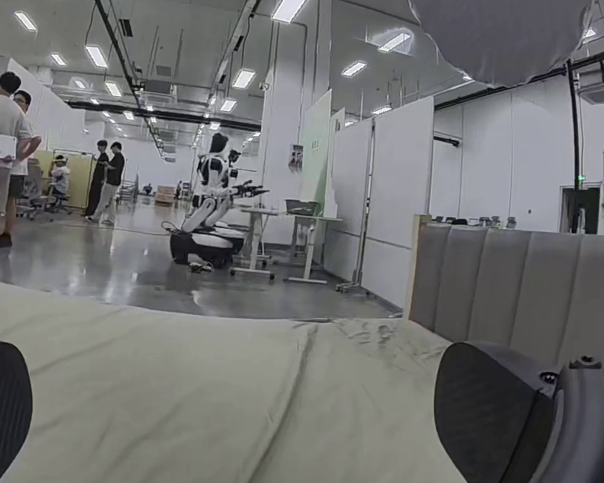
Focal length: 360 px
Prompt: Looking at this photo, is pixel (43, 266) farther from the camera than pixel (400, 345)?
1. Yes 2. No
Response: 1

Prompt: What is the depth value of pixel (59, 13)?
1. 474 centimeters 2. 1461 centimeters 3. 832 centimeters
Response: 1

Prompt: For this image, determine the depth of pixel (429, 158).
1. 1163 centimeters 2. 272 centimeters 3. 562 centimeters 4. 2405 centimeters
Response: 2

Prompt: how far between pixel (43, 266) and pixel (59, 13)
1. 543 centimeters 2. 857 centimeters 3. 218 centimeters 4. 344 centimeters
Response: 1

